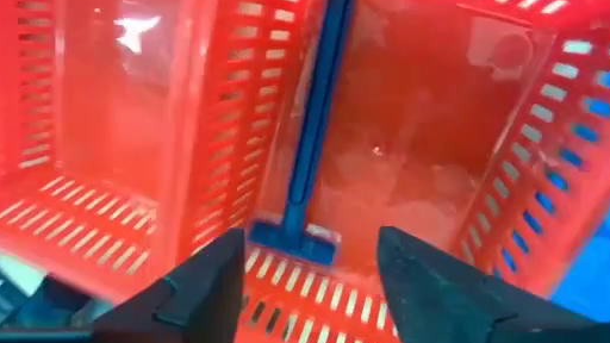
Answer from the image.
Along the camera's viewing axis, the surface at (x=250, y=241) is 18.5 centimeters out.
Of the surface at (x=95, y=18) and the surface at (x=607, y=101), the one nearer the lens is the surface at (x=607, y=101).
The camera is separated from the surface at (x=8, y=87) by 17.3 centimeters.
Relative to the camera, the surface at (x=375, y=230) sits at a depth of 17.3 centimeters.
